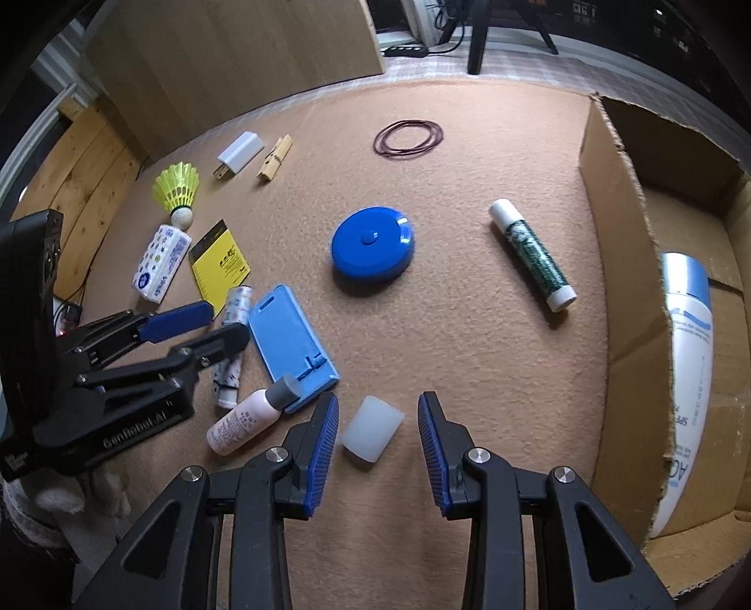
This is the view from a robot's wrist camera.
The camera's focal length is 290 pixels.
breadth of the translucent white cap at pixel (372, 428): 2.1cm
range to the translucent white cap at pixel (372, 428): 13.6cm
